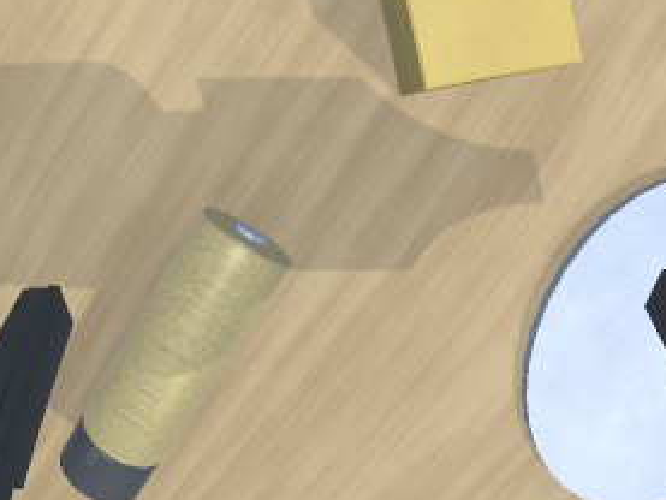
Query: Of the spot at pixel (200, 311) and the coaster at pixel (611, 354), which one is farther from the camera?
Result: The coaster at pixel (611, 354).
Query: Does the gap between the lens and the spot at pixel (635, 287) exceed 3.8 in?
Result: Yes.
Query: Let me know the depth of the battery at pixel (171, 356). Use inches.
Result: Approximately 4.5 in.
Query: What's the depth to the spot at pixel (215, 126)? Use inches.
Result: Approximately 4.9 in.
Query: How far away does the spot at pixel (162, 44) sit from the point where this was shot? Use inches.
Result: Approximately 4.8 in.
